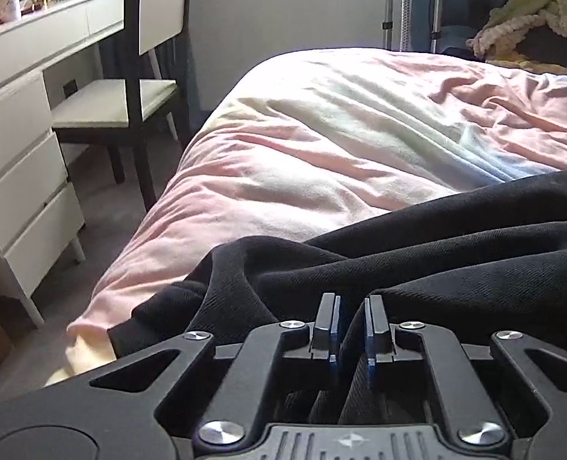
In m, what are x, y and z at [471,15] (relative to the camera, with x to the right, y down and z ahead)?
(0.718, -0.845, 1.474)

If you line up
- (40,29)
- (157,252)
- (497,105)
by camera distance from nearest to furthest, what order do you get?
(157,252) → (497,105) → (40,29)

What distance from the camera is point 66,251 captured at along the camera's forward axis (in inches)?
52.08

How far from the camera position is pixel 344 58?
65.8 centimetres

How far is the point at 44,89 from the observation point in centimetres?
99.3

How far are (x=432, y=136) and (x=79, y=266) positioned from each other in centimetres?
115.7

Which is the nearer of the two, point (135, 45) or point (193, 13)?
point (135, 45)

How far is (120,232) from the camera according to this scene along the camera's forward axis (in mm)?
1406

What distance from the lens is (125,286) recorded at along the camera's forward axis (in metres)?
0.335

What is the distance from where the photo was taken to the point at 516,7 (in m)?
1.305

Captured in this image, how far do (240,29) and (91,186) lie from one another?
35.70 inches

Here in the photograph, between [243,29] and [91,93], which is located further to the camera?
[243,29]

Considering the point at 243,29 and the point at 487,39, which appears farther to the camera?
the point at 243,29

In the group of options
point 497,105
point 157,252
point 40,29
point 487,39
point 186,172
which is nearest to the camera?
point 157,252

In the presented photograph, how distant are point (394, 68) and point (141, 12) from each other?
0.695 m

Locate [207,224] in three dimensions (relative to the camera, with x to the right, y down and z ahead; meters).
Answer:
(-0.062, -0.004, 0.357)

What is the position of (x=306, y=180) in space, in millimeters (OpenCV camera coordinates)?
(20, -44, 395)

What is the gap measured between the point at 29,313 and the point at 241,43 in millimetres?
1376

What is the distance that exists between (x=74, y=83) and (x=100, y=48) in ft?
0.702

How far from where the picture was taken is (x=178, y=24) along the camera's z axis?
1220mm

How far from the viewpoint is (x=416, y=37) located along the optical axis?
1402 mm

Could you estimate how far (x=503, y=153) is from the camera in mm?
457

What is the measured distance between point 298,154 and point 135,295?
22.8cm
